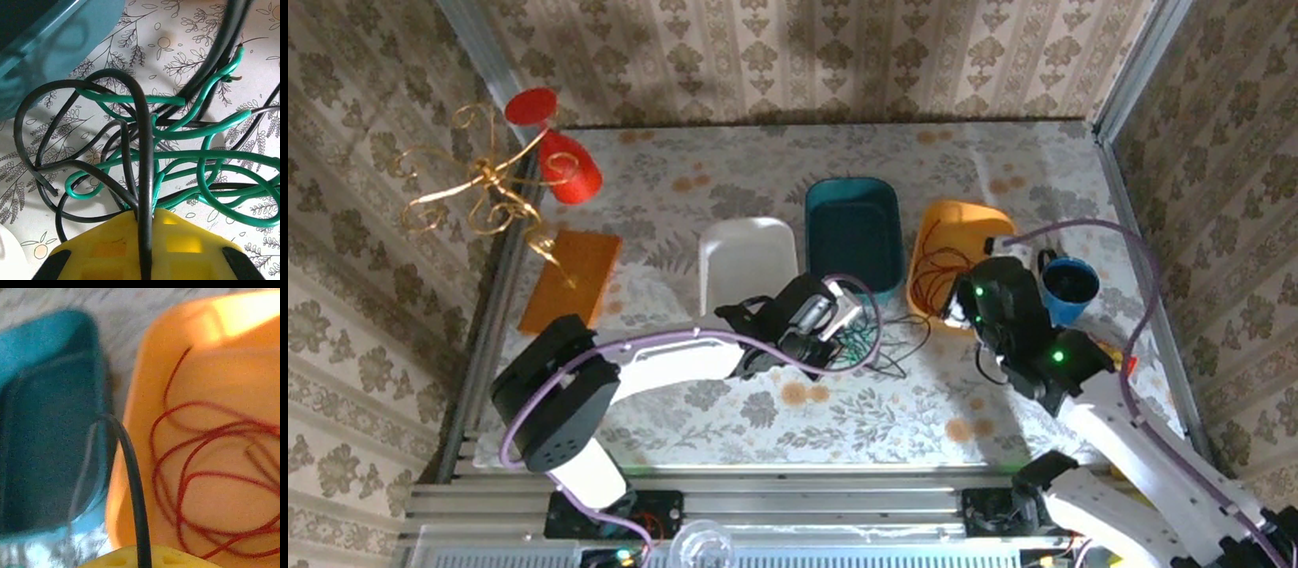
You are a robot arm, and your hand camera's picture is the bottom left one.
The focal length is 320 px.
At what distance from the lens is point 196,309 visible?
0.301 meters

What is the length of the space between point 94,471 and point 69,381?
0.414 ft

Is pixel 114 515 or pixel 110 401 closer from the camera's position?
pixel 114 515

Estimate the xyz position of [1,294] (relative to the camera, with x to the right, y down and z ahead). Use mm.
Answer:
(-231, -222, 539)

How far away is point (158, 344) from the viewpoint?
30.8cm

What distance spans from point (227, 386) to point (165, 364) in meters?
0.064

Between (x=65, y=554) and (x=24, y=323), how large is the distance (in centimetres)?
25.7

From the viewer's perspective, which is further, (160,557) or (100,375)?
(100,375)

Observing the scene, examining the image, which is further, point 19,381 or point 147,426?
point 19,381

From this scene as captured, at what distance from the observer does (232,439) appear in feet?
0.950

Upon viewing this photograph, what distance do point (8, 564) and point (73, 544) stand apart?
71 mm

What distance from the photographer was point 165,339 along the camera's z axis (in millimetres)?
313

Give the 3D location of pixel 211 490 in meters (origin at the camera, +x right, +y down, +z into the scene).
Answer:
(0.061, 0.054, 0.274)

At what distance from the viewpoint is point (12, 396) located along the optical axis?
40.5cm

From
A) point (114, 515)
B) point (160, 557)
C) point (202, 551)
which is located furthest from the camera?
point (202, 551)

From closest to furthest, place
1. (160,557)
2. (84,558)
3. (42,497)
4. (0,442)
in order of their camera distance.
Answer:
(160,557) → (84,558) → (42,497) → (0,442)

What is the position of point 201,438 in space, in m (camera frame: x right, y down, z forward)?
(0.057, 0.010, 0.298)

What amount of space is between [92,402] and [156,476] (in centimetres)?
12.0

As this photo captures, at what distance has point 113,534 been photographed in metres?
0.223

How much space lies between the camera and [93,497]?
0.238 m

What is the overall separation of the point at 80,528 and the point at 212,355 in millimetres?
217

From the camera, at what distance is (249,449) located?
280 millimetres

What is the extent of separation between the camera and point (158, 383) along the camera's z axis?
316 millimetres
